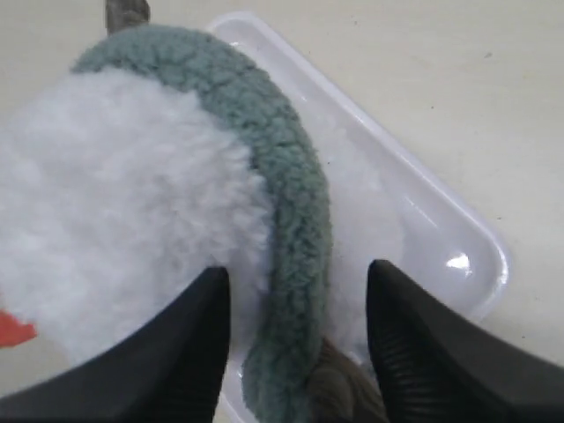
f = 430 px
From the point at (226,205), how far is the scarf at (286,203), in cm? Roughly 1.7 centimeters
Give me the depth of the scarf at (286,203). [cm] Roughly 11.5 centimeters
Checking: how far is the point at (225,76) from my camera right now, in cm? Roughly 11.7 centimeters
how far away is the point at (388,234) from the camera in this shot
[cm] Roughly 27.7 centimeters
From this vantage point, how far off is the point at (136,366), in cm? Roughly 6.8 centimeters
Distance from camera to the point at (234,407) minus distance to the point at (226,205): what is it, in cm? Roughly 17.5 centimeters
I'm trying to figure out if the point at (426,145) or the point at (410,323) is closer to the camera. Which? The point at (410,323)
